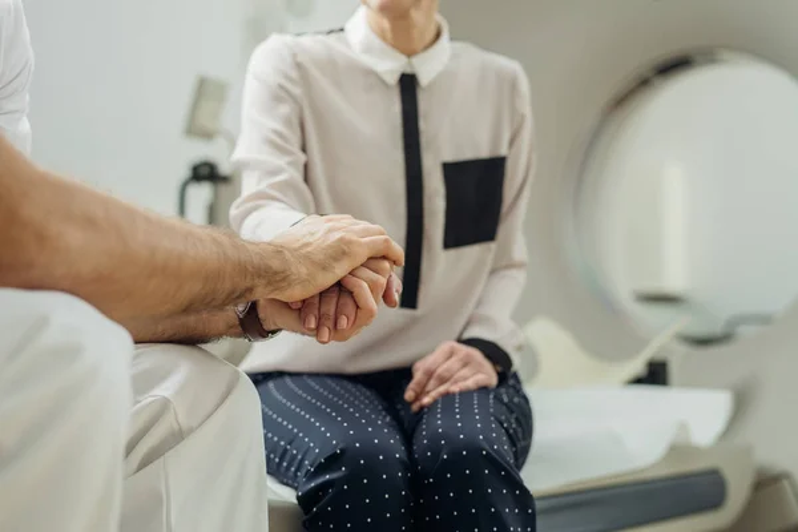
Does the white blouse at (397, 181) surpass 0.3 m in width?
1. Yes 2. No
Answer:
1
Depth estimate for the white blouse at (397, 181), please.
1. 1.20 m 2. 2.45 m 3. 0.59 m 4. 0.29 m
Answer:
2
